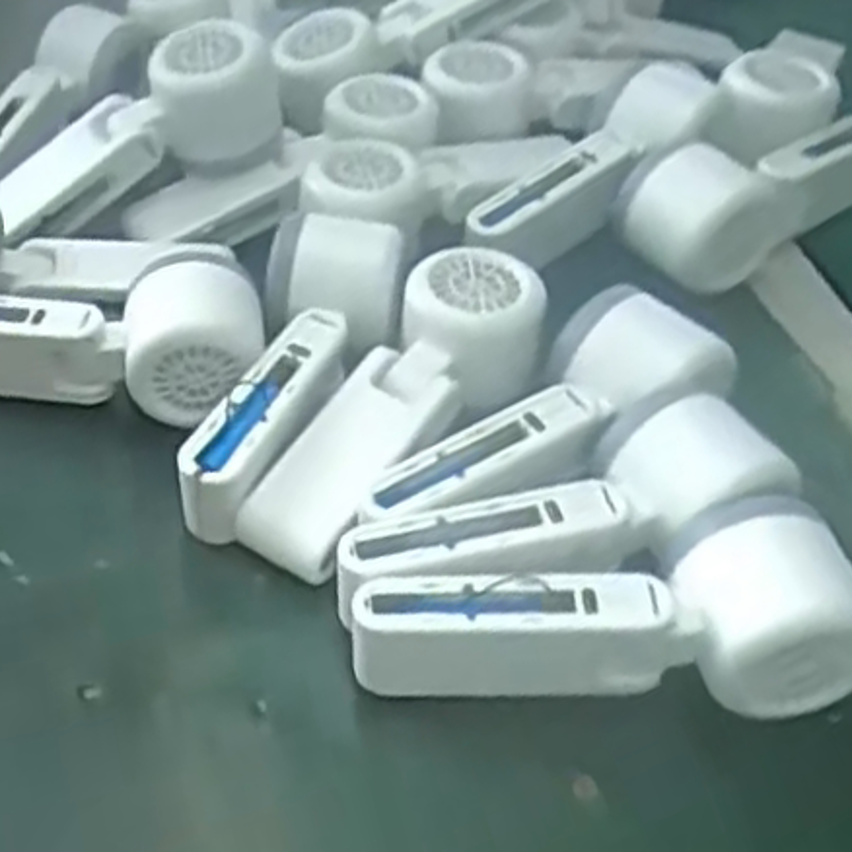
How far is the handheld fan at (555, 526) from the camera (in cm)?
45.2
